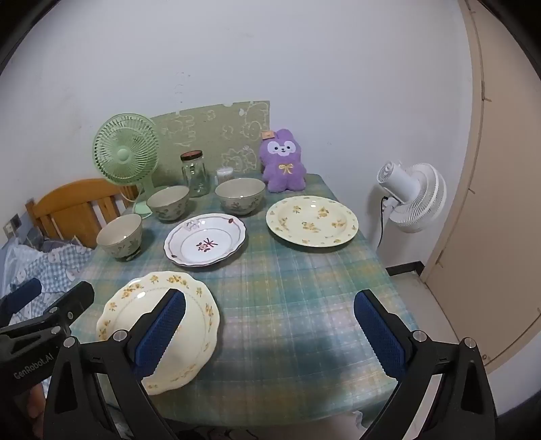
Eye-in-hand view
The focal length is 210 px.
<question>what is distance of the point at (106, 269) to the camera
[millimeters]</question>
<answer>382 millimeters.</answer>
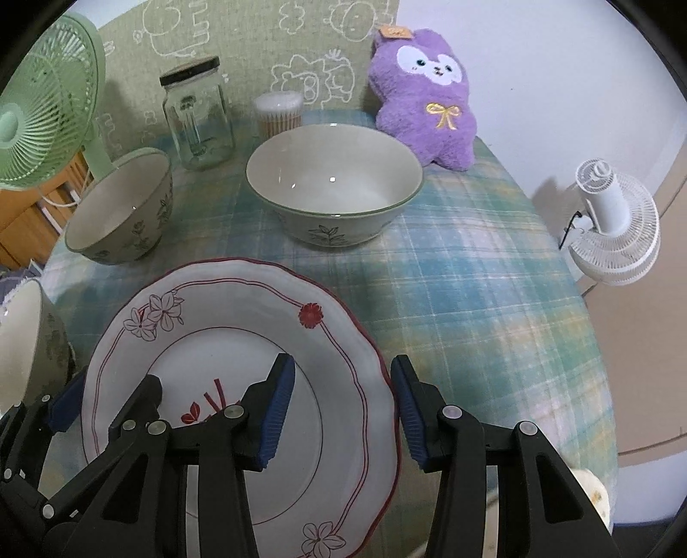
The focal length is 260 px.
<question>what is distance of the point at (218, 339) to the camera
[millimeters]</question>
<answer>141 millimeters.</answer>
